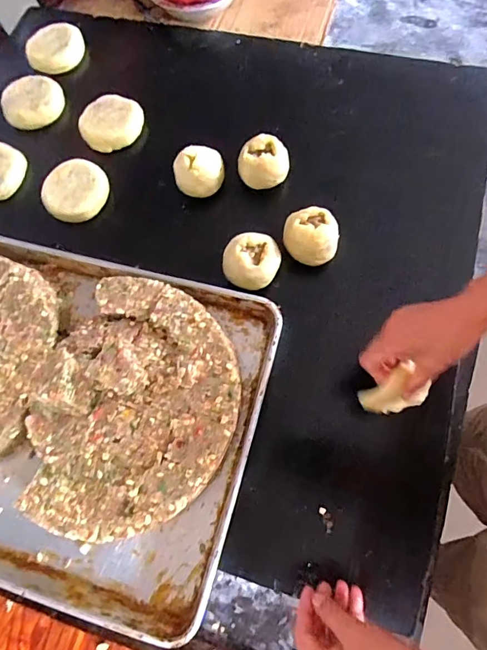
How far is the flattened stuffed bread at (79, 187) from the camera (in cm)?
66.6
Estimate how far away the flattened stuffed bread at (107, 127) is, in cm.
70.5
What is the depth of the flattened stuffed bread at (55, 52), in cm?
77.5
